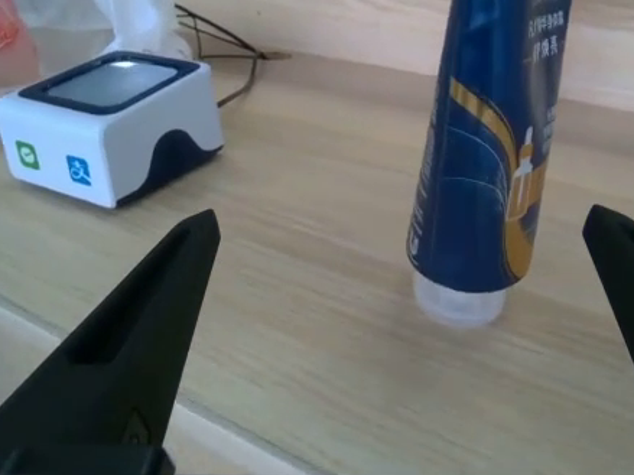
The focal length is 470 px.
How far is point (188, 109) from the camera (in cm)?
33.9
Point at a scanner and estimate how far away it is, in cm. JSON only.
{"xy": [106, 124], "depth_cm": 28.4}
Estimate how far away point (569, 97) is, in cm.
51.1
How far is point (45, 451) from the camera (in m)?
0.061
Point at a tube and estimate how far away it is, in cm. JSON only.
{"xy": [490, 155], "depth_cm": 16.9}
